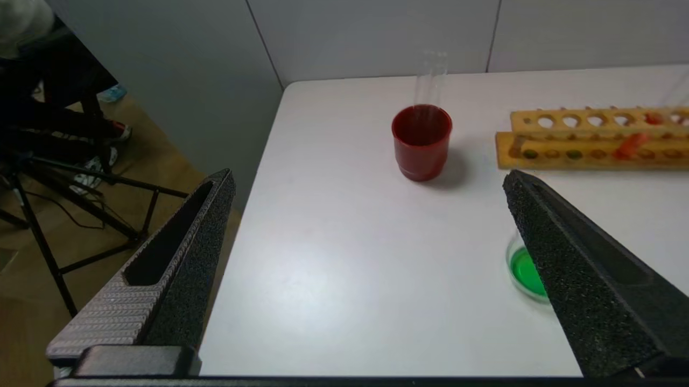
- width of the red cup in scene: 7.0 cm
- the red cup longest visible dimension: 11.1 cm
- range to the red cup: 52.3 cm
